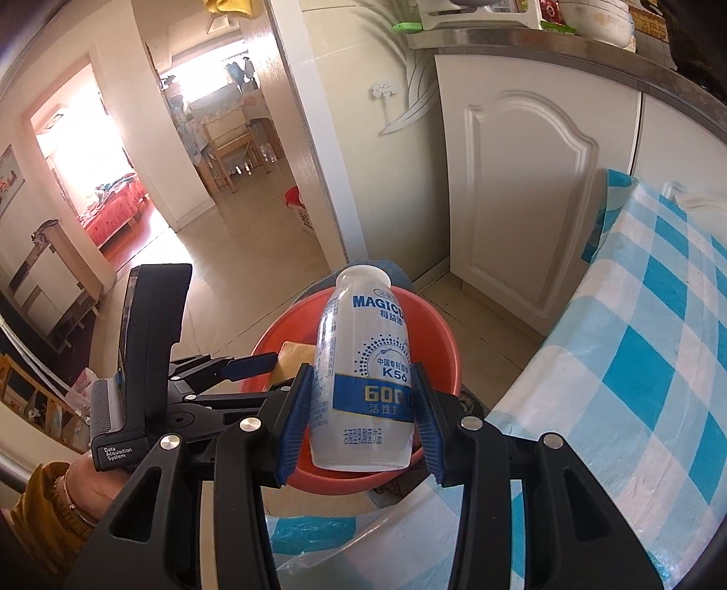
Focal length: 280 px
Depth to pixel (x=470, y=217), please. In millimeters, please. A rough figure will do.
Roughly 639 mm from the viewpoint.

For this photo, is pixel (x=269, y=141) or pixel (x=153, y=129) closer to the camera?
Should be pixel (x=153, y=129).

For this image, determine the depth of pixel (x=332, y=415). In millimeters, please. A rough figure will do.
Close to 95 mm.

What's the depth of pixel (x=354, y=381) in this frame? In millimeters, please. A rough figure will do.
Pixel (x=354, y=381) sits about 99 mm away.

